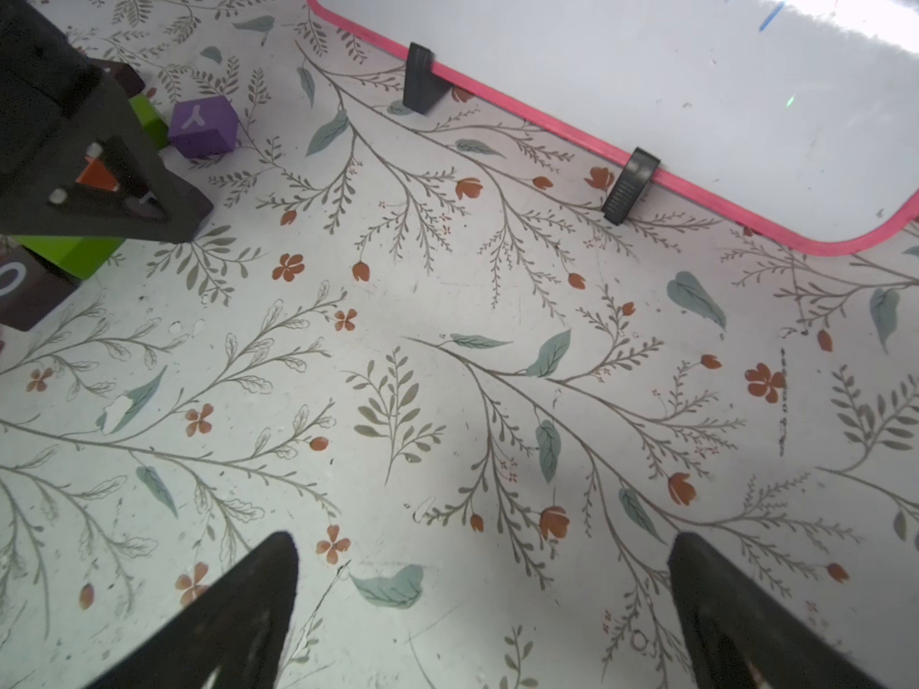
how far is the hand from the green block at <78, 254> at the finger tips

253 millimeters.

